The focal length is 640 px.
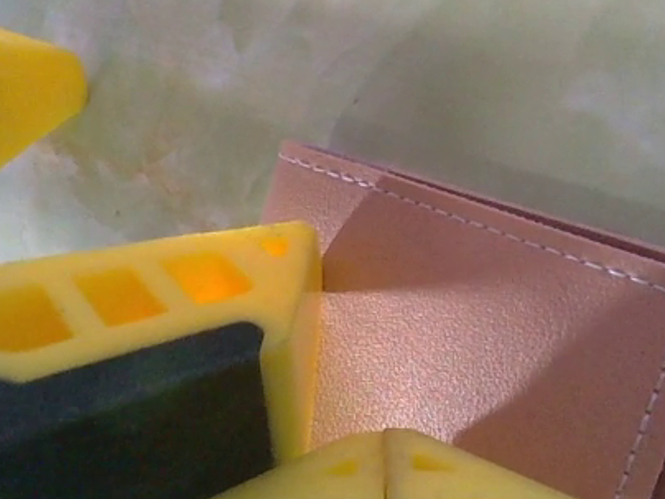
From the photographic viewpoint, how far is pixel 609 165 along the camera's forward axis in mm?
93

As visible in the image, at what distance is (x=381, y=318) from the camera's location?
0.110m

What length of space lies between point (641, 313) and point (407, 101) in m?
0.053

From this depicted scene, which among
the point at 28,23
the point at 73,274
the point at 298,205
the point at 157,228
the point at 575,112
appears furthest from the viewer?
the point at 28,23

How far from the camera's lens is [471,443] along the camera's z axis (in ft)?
0.330

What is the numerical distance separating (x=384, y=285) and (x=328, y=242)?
0.045ft

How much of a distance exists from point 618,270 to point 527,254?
1.3 centimetres

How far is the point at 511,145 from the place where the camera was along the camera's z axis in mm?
102

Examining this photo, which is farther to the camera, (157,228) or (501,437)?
(157,228)

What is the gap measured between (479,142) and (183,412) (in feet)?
0.216

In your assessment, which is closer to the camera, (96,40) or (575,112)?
(575,112)

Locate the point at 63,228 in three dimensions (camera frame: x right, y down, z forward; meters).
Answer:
(-0.072, -0.006, 0.177)

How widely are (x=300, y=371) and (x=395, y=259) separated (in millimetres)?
32

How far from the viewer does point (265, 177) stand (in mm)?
133

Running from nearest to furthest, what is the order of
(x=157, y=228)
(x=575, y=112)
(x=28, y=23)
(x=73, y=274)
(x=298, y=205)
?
(x=73, y=274) < (x=575, y=112) < (x=298, y=205) < (x=157, y=228) < (x=28, y=23)

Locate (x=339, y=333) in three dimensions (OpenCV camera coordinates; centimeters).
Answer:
(0.1, 1.5, 11.4)

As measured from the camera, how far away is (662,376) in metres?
0.085

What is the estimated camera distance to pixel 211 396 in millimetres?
66

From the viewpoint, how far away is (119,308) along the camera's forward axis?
0.233ft

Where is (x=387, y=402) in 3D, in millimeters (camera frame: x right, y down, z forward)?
(9, 26, 109)

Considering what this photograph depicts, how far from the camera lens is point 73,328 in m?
0.066

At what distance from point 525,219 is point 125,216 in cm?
10.3
